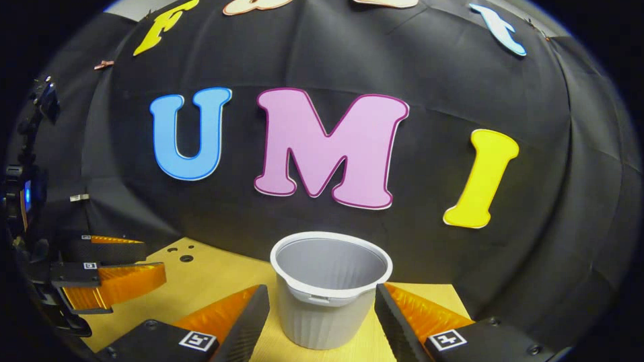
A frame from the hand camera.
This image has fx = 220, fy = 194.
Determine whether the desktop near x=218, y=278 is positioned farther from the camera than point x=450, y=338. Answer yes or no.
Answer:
yes
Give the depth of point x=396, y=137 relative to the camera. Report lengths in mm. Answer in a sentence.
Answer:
Looking through the camera, point x=396, y=137 is about 468 mm away.
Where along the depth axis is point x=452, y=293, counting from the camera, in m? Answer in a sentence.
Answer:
Looking through the camera, point x=452, y=293 is about 0.551 m away.
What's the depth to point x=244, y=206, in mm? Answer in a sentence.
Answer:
Seen from the camera, point x=244, y=206 lies at a depth of 596 mm.
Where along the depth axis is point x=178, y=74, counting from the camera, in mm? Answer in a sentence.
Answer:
The depth of point x=178, y=74 is 476 mm.
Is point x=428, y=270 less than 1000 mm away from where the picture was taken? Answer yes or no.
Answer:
yes
